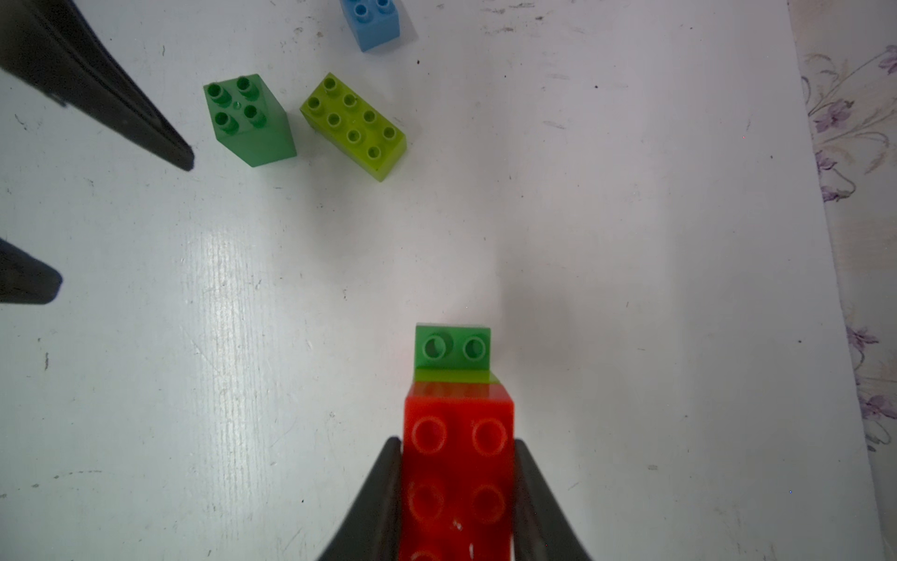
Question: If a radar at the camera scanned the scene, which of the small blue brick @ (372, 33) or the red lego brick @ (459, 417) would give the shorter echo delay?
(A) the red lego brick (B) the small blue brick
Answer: A

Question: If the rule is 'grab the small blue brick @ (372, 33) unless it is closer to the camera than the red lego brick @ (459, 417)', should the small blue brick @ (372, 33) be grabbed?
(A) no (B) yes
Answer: B

